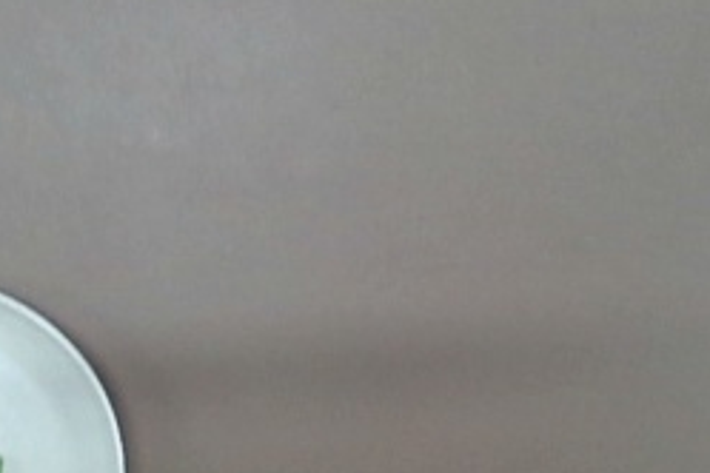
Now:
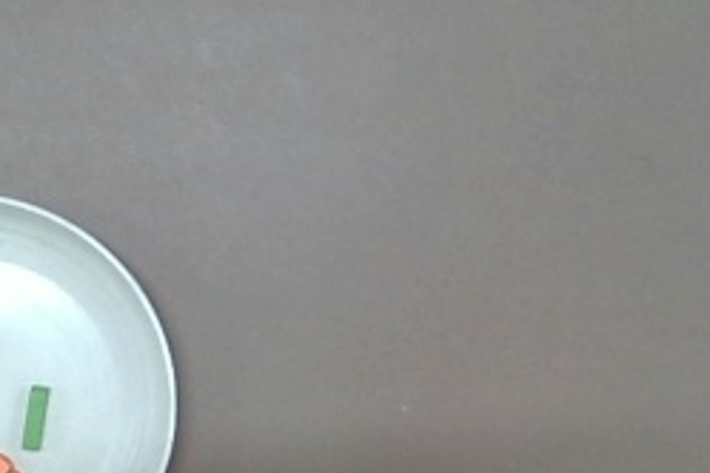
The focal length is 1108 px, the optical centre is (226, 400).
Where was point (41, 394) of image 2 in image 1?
out of view
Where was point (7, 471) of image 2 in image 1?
out of view
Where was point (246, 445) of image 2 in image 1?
out of view
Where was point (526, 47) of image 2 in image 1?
[468, 132]
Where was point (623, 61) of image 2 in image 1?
[561, 146]
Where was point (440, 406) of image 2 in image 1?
out of view
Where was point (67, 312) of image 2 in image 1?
[19, 384]
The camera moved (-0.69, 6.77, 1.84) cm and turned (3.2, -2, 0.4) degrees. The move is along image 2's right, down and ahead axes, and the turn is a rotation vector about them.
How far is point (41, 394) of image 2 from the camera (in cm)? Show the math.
Same point in image 1: out of view, so can't triangulate
Estimated depth ≈ 54.6 cm
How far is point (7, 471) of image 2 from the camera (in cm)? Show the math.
Same point in image 1: out of view, so can't triangulate
Estimated depth ≈ 54.7 cm
